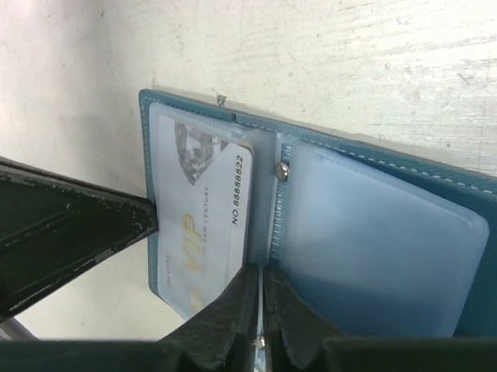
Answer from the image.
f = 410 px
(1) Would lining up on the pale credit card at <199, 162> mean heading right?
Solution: no
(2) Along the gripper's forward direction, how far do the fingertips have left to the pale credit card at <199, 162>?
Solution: about 1.3 in
